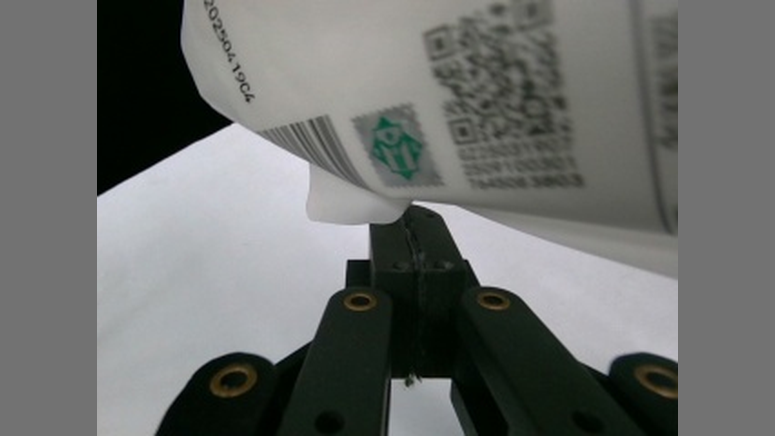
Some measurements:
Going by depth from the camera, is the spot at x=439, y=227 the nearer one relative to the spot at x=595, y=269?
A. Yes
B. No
A
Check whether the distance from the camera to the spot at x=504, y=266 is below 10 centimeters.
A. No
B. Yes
A
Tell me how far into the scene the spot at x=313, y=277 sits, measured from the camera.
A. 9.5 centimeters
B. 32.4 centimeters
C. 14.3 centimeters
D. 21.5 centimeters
D
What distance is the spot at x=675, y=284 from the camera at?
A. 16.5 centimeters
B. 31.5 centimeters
A
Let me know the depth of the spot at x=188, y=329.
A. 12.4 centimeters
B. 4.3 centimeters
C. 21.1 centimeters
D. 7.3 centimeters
C
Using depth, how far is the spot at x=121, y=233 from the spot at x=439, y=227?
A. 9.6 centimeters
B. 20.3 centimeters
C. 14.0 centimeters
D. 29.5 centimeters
D
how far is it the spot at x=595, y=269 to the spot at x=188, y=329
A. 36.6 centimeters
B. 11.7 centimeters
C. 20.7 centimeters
C
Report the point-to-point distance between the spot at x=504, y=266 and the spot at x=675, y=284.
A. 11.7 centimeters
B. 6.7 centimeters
B
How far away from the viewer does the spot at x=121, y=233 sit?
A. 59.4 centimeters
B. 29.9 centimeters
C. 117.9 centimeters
B
